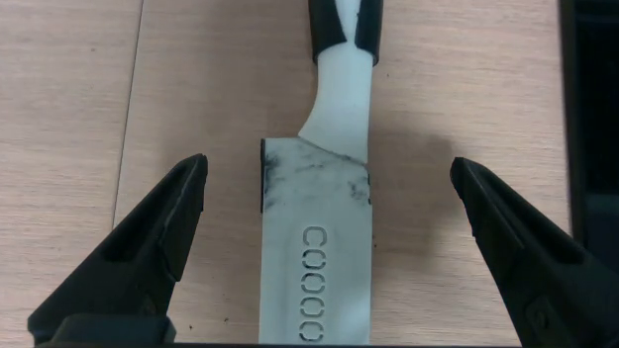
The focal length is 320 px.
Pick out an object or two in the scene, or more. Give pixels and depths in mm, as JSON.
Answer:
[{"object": "knife", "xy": [314, 252], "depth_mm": 123}]

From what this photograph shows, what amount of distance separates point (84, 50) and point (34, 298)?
0.122 meters

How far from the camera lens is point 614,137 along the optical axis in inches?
6.19

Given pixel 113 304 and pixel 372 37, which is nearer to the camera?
pixel 113 304

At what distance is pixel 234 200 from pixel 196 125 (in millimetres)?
42

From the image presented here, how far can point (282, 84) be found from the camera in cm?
16.4

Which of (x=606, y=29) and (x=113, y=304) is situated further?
(x=606, y=29)

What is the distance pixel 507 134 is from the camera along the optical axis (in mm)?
162

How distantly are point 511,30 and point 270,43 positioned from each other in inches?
5.04

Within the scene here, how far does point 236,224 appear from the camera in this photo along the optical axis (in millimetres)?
152

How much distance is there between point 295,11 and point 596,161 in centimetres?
16.7

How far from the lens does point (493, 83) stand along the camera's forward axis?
0.166m

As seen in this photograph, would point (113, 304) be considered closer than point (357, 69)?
Yes

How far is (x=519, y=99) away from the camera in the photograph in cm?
16.5

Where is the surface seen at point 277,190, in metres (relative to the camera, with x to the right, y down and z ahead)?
(-0.012, 0.007, 0.127)

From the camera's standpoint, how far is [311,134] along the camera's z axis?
0.455 ft

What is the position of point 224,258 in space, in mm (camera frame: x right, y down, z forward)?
(-39, 39, 149)

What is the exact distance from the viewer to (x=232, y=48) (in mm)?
167
